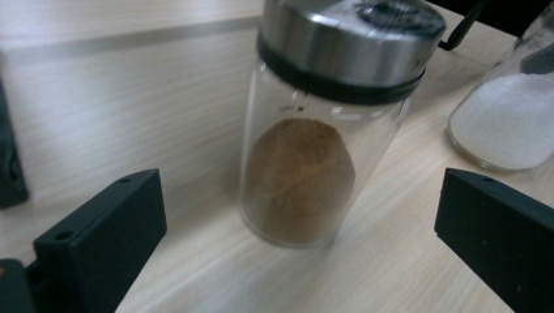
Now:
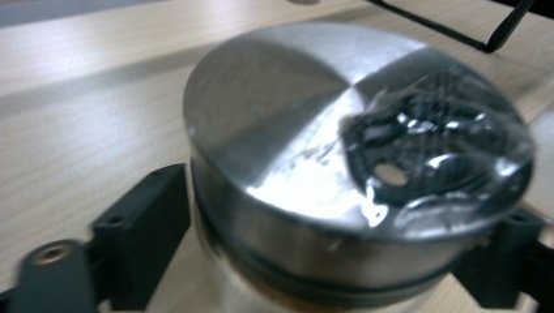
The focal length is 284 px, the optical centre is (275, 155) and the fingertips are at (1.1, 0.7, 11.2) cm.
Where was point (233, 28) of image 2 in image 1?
[212, 13]
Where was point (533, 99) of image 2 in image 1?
[476, 83]
